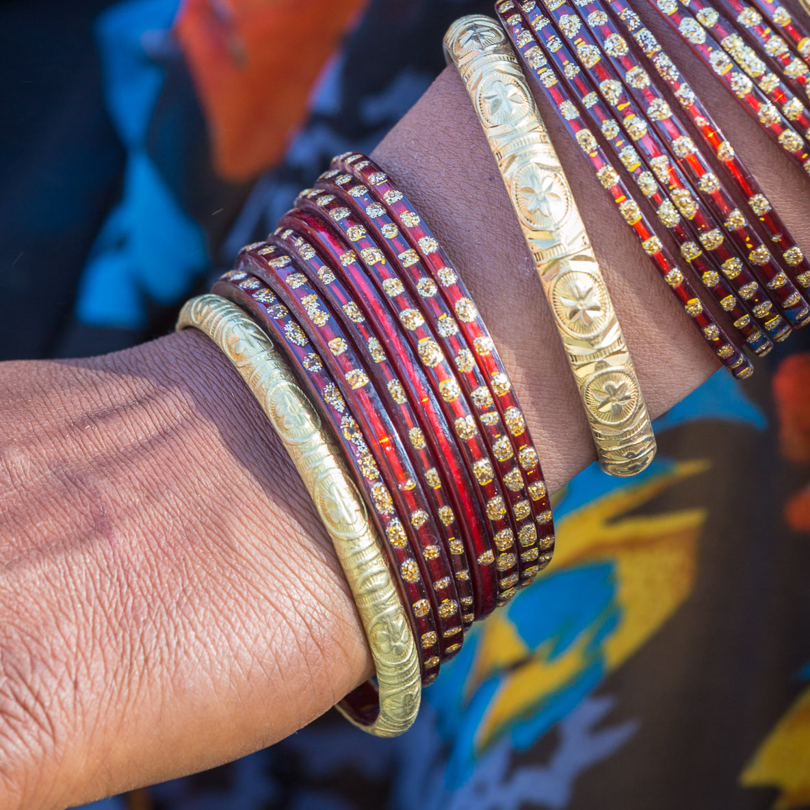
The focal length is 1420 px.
Prompt: Length of the maroon glass bangle at pixel x=349, y=431 in mm?
Response: 61 millimetres

Prompt: If I'm looking through this camera, how far away is the maroon glass bangle at pixel x=349, y=431 in mm?
Response: 194 millimetres

